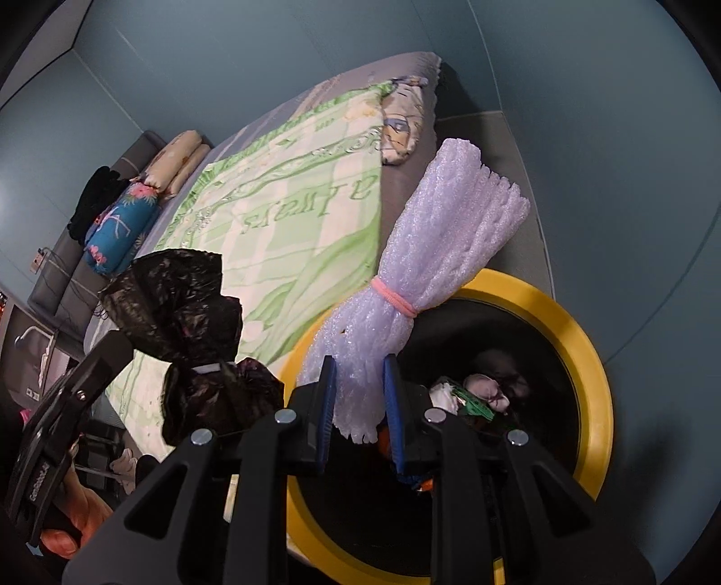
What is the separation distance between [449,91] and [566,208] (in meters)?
1.17

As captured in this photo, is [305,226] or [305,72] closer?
[305,226]

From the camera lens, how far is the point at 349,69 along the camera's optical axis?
3.904 ft

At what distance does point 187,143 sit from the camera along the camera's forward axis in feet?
5.16

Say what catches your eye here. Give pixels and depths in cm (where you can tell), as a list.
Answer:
- yellow-rimmed bin [590,360]: 13.2 cm
- pink rubber band [394,299]
- blue wall [609,135]
- black plastic bag [189,315]: 12.6 cm

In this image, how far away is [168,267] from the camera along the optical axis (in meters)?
0.12

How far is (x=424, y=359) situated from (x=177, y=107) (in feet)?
8.09

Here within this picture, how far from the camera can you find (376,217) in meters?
0.41

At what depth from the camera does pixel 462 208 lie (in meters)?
0.10

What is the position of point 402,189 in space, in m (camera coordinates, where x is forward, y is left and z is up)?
(0.469, -0.076, 0.185)

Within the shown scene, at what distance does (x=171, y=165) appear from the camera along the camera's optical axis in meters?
1.47

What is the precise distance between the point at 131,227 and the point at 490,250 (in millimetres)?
1880

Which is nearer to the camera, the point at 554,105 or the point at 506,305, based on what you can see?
the point at 506,305

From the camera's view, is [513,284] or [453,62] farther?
[453,62]

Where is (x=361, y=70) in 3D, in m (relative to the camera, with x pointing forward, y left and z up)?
(1.055, -0.004, 1.104)

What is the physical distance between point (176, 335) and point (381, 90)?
801 mm

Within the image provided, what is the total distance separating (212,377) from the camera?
0.410 ft

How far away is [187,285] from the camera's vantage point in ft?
0.43
